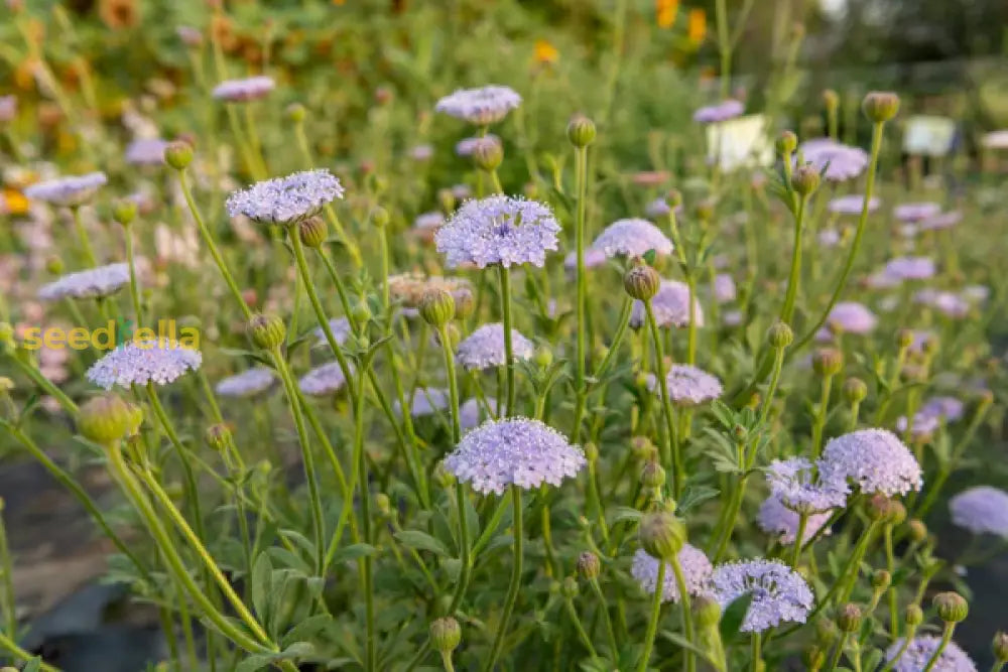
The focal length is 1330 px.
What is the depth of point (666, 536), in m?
0.387
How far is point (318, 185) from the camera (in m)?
0.469
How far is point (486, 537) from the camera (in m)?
0.467
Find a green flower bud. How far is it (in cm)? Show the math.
Pixel: (108, 419)
Edges: (77, 421), (142, 417)
Apparent span = sqrt((142 - 77)^2 + (421 - 417)^2) = 65 px
Real span: about 1.9 cm
Depth = focal length * real span / apparent span = 1330 * 1.9 / 65 = 38.9 cm
